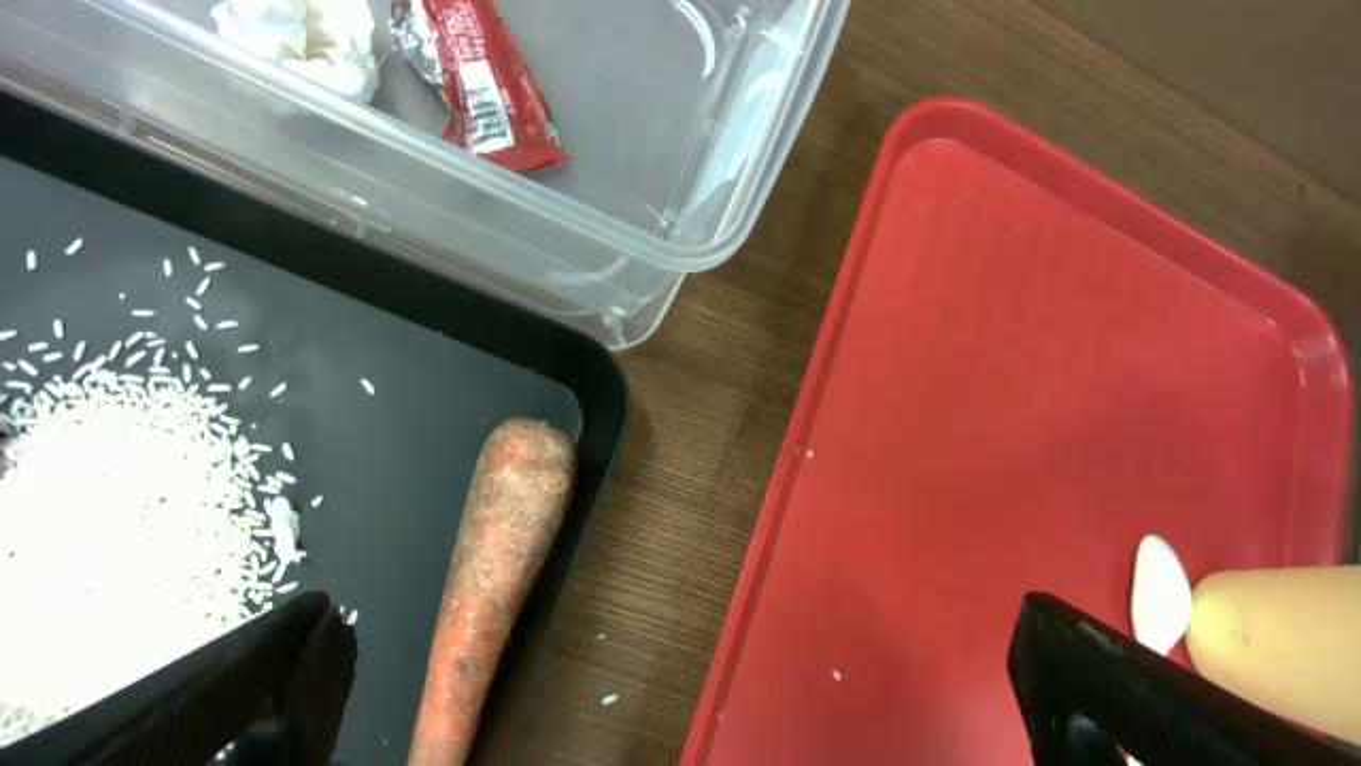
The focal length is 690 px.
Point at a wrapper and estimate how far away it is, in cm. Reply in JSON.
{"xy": [479, 75], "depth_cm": 26.9}
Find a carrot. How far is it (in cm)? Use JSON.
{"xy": [492, 562], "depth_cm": 22.6}
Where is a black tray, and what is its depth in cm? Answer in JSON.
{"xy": [428, 362], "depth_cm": 26.1}
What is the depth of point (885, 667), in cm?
28.5
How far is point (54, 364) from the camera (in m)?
0.228
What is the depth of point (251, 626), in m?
0.079
